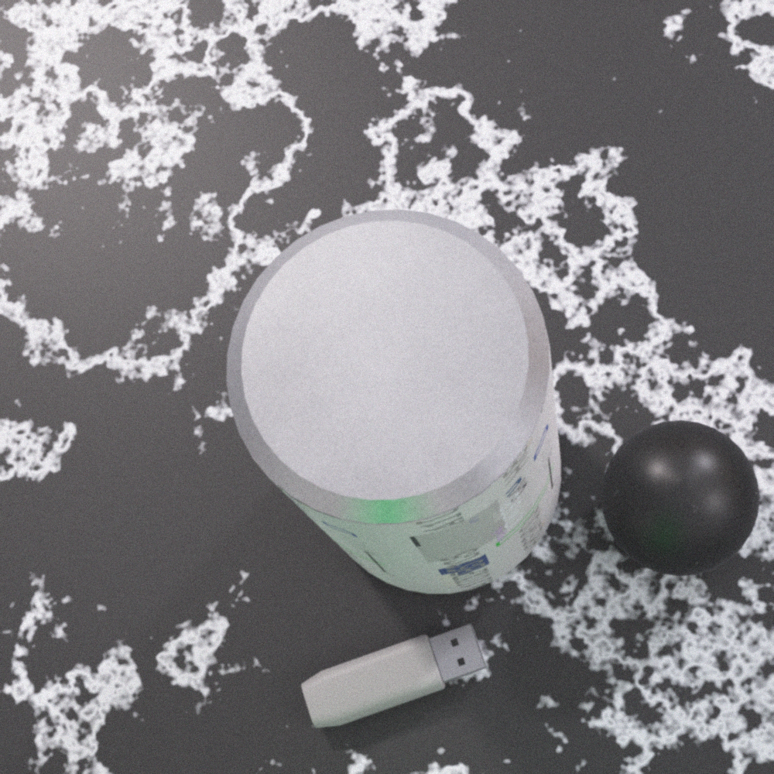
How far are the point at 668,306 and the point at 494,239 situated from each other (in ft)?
0.17

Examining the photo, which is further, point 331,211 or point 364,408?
point 331,211

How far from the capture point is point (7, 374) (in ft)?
1.48

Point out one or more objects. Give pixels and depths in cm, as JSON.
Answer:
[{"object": "USB stick", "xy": [391, 676], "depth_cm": 40.5}, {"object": "ball", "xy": [680, 498], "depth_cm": 37.7}]

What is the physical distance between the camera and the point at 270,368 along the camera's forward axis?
31.2cm

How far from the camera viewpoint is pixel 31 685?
427 mm

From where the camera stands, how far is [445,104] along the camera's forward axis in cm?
45.4

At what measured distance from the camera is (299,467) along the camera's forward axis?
0.31 meters

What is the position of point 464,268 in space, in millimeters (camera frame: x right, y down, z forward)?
(16, -24, 312)

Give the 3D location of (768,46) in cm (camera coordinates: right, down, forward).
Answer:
(11.0, -9.8, 44.6)

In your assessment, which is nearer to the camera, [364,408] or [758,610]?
[364,408]

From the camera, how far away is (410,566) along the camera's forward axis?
0.36 metres

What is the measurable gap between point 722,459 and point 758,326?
0.194 ft

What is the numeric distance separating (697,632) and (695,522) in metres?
0.04

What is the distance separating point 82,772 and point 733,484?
0.19 meters

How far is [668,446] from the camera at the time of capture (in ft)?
1.26

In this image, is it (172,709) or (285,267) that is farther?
(172,709)

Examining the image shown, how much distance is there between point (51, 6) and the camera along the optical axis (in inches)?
18.87
